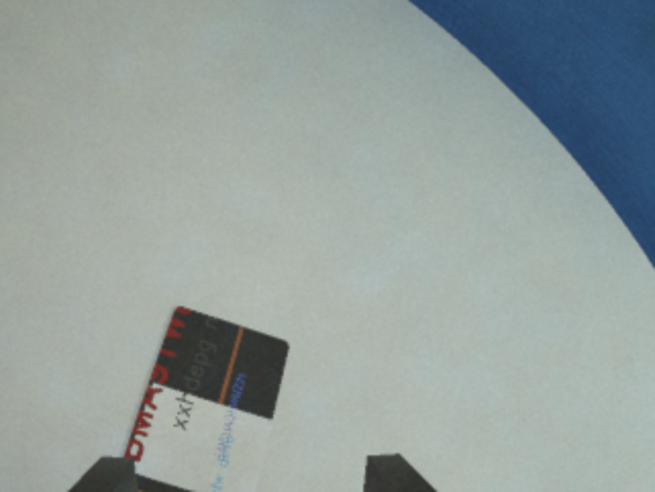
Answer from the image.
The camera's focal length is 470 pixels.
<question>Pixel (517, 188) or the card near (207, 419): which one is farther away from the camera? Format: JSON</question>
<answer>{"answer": "pixel (517, 188)"}</answer>
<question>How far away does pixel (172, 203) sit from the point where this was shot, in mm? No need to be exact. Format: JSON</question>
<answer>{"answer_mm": 226}</answer>
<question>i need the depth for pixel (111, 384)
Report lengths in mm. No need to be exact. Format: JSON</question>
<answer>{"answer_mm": 166}</answer>
